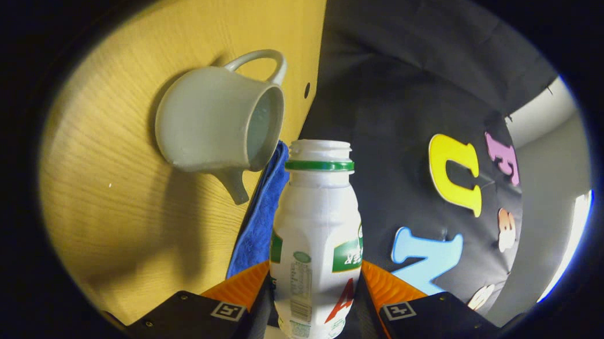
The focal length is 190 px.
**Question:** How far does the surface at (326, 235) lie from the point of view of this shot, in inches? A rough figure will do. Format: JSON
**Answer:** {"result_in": 3}

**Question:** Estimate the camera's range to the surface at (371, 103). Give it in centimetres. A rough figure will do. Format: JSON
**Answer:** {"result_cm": 59}

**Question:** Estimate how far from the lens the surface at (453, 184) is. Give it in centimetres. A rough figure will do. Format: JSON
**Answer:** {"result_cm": 46}

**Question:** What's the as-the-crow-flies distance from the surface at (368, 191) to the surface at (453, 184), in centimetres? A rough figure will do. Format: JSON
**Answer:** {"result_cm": 33}

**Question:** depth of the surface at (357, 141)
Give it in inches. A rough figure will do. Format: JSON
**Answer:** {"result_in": 21}

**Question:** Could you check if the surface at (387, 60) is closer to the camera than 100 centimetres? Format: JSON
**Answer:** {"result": true}

